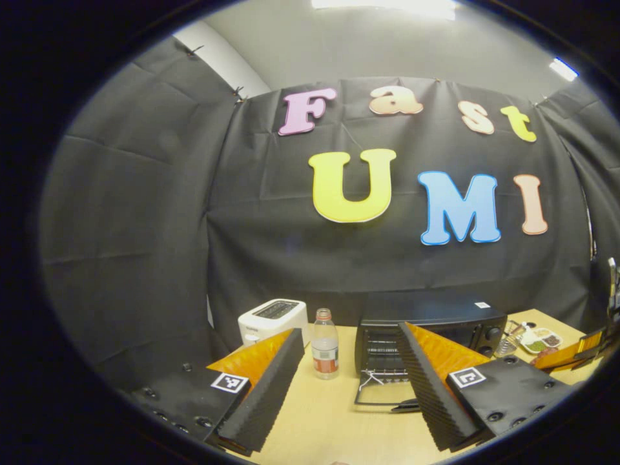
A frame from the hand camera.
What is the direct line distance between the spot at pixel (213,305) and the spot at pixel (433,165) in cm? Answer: around 124.4 centimetres
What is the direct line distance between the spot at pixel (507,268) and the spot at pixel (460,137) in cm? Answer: around 69.1 centimetres
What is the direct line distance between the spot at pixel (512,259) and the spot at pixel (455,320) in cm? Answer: around 55.3 centimetres
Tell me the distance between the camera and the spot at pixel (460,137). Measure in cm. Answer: around 65.7 centimetres
